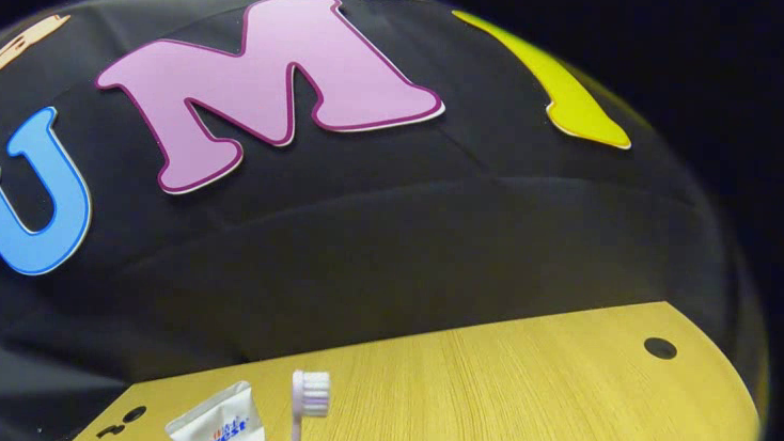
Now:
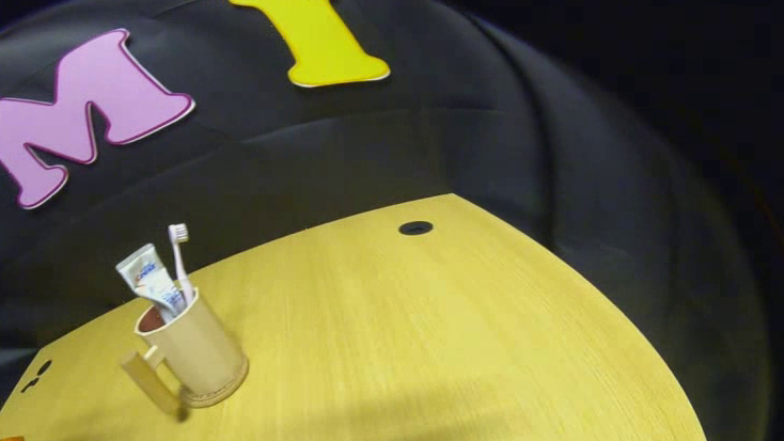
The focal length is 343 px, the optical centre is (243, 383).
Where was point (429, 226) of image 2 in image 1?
[673, 350]
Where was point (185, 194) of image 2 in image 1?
[409, 230]
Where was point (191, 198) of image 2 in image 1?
[417, 237]
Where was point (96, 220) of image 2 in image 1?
[269, 235]
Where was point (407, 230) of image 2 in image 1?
[652, 348]
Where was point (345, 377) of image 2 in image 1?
out of view
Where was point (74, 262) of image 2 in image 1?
[212, 291]
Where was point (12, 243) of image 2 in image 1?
[132, 241]
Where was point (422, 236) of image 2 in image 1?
[669, 361]
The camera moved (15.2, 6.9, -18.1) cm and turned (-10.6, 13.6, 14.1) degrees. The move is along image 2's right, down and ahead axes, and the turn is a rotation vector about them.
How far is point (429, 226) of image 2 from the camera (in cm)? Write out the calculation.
Match in image 1: (673, 350)
Lens distortion: too large to triangulate
Estimated depth: about 40.6 cm
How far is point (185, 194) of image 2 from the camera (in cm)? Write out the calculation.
Match in image 1: (409, 230)
Lens distortion: too large to triangulate
Estimated depth: about 49.7 cm
